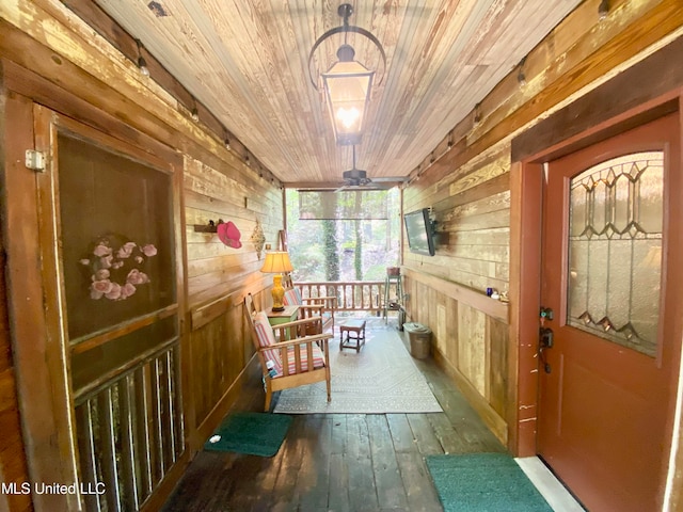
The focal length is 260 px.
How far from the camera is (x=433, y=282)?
3254 millimetres

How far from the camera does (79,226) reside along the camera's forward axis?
110 centimetres

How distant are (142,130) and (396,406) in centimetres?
280

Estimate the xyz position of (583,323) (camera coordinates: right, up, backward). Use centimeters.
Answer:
(132, -37, -144)

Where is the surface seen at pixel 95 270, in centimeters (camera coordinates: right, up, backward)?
(-109, -6, -117)

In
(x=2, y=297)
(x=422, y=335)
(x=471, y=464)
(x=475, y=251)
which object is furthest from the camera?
(x=422, y=335)

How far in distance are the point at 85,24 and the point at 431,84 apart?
5.99 ft

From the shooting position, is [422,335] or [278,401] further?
[422,335]

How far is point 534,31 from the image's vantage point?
4.32 feet

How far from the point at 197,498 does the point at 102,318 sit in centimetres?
123

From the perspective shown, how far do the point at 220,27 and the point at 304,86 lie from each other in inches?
24.7

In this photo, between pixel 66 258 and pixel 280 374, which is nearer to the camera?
pixel 66 258

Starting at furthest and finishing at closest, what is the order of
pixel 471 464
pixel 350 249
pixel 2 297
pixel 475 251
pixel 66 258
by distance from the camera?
pixel 350 249, pixel 475 251, pixel 471 464, pixel 66 258, pixel 2 297

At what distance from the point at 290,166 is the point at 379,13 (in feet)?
9.17

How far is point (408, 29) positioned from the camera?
1295mm

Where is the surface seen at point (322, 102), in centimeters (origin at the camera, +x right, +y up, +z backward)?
(-14, 117, -201)

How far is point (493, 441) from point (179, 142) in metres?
3.13

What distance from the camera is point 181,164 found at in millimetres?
1780

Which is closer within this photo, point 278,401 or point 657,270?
point 657,270

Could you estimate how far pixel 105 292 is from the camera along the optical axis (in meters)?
1.21

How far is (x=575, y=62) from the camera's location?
1.28 m

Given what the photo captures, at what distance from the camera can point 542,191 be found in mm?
1682

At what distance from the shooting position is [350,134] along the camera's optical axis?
1.50 meters
